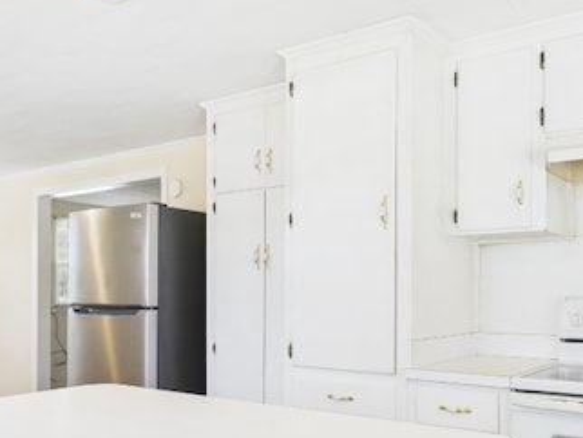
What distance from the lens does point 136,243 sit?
140 inches

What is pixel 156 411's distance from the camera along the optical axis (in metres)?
1.52

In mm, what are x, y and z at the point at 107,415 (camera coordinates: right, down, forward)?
(-423, 465, 1501)

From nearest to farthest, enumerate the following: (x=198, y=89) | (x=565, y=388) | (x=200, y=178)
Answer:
1. (x=565, y=388)
2. (x=198, y=89)
3. (x=200, y=178)

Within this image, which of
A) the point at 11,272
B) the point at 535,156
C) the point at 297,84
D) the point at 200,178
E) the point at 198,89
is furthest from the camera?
the point at 11,272

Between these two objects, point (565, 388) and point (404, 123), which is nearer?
point (565, 388)

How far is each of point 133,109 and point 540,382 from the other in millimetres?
2774

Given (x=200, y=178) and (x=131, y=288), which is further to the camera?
(x=200, y=178)

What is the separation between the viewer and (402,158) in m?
2.42

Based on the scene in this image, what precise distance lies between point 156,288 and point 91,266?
531mm

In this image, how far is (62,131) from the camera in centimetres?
435

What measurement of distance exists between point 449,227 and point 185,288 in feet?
5.51

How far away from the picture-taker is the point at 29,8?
256cm

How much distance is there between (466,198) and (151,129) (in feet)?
7.73

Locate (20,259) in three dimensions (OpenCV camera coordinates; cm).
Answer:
(-234, 39, 589)

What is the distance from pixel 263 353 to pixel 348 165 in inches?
45.6

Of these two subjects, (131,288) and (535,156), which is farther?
(131,288)

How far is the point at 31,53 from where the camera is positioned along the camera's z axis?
3013mm

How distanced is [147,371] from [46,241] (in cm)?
282

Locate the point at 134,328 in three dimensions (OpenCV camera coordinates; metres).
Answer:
(-0.82, 0.60, 3.46)

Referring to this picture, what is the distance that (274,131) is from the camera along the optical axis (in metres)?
3.33

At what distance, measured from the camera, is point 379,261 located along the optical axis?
244 centimetres

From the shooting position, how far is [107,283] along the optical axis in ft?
12.0
